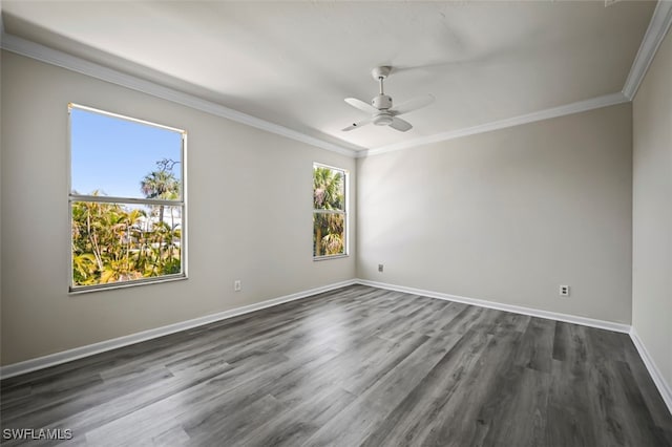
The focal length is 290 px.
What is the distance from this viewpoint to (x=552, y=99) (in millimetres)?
3348

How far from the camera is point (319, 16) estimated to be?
2.05 meters

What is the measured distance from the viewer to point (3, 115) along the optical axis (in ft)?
7.32

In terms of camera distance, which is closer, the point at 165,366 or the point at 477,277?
the point at 165,366

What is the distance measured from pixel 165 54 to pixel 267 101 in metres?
1.15

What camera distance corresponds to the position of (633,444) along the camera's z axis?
1.59 metres

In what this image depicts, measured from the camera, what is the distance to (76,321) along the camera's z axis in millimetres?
2551

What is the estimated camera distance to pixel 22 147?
2316 millimetres

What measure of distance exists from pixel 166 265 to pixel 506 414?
3.37 m

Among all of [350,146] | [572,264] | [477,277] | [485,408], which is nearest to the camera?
[485,408]

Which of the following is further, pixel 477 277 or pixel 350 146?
pixel 350 146

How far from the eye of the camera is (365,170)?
5633mm

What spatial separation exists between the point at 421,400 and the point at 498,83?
3.05m

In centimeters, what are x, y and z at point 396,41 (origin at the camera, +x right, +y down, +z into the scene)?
(49, -147, 231)

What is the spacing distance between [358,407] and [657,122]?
10.4ft

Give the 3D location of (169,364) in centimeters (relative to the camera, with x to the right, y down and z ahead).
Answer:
(-142, 121, 245)

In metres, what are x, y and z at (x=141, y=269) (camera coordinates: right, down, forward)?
(-2.06, 0.48, 3.04)

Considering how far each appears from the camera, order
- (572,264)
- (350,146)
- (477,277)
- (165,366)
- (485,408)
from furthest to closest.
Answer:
(350,146) > (477,277) > (572,264) > (165,366) > (485,408)

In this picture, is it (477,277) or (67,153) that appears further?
(477,277)

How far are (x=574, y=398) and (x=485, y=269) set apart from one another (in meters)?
2.32

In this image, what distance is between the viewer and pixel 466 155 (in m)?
4.38

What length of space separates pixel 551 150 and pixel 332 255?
3613 millimetres

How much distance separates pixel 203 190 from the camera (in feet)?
11.3
